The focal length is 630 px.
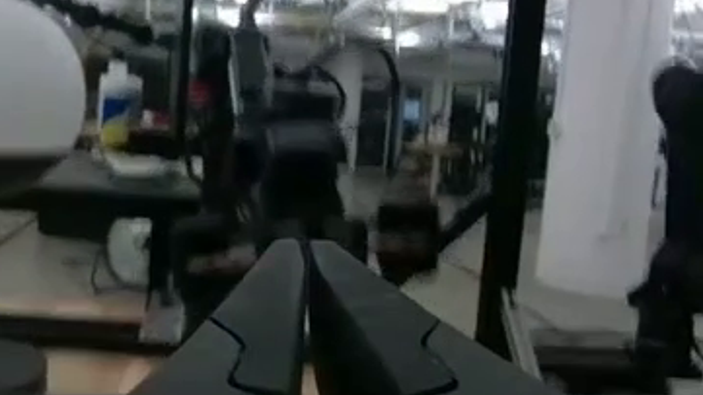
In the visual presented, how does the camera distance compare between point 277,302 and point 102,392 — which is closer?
point 277,302

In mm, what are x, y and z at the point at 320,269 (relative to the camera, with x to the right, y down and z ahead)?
(-5, 11, 95)

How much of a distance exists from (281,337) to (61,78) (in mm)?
681

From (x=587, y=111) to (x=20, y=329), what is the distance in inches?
141.13

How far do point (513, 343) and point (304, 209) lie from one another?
59.7 cm

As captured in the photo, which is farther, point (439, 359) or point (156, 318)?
point (156, 318)

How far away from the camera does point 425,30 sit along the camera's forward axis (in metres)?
4.766

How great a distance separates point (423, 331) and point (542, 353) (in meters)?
1.027

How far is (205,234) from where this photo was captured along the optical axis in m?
0.436

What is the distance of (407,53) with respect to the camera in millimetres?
4775

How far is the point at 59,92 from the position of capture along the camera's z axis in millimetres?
654

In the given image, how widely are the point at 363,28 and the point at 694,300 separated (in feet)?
13.671

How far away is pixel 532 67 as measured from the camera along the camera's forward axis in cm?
81.1

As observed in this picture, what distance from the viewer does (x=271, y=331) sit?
0.236 feet

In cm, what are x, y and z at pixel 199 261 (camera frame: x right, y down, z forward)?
(-10.7, 4.5, 43.5)

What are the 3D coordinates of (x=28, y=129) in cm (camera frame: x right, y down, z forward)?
(-35.1, -7.3, 63.8)

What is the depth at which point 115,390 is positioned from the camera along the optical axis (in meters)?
0.803

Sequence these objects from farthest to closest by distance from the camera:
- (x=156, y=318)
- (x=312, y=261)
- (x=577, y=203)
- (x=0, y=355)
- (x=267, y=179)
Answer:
(x=577, y=203) > (x=156, y=318) > (x=0, y=355) > (x=267, y=179) > (x=312, y=261)

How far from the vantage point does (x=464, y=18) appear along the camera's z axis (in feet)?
15.570

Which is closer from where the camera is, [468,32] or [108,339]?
[108,339]

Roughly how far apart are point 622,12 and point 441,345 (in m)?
4.168

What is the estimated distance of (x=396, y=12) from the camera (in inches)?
187.93

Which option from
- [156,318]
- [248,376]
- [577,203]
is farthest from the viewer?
[577,203]
